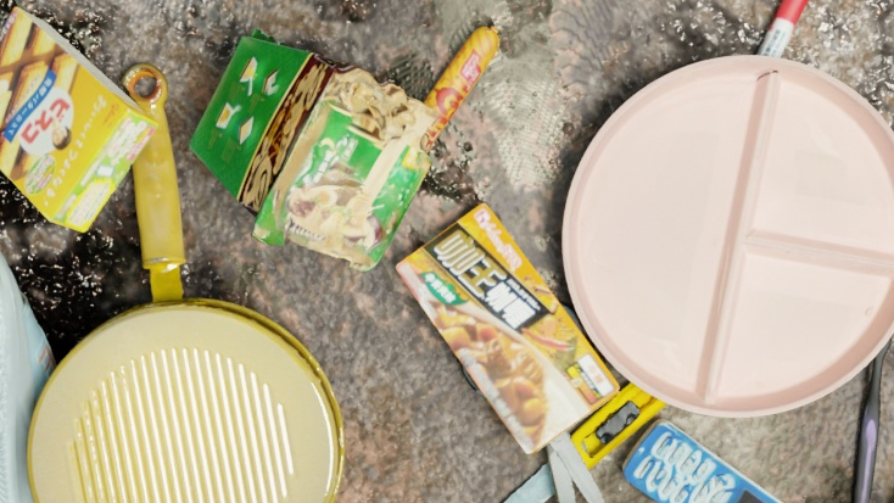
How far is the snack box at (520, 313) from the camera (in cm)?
73.4
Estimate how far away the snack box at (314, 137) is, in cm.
69.9
